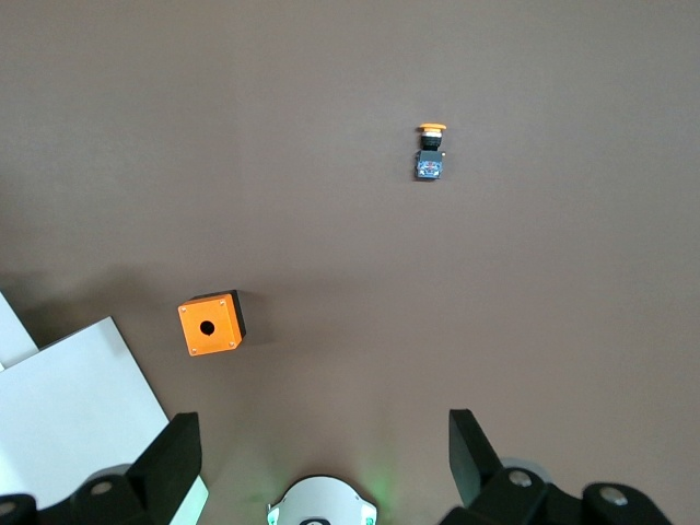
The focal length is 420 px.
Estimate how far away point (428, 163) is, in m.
0.61
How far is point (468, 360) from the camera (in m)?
0.69
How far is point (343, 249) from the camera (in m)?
0.66
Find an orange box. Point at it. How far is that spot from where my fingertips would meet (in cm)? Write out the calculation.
Where the fingertips would meet: at (324, 418), depth ≈ 16.4 cm
Orange box: at (212, 323), depth ≈ 61.6 cm
Ahead = object depth - fingertip depth = 61.6 - 16.4 = 45.2 cm
Right of the fingertips ≈ -19.3 cm
Down from the fingertips ≈ 2.6 cm
Straight-line distance = √(ahead² + right² + down²) = √(45.2² + (-19.3)² + 2.6²) = 49.2 cm
